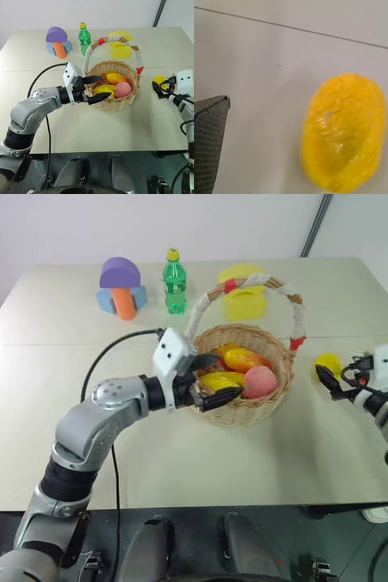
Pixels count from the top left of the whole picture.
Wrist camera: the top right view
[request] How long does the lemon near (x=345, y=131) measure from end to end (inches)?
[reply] ~2.8 in
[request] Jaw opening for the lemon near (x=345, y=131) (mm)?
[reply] ~46 mm
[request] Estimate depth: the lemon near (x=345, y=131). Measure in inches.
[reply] ~5.5 in
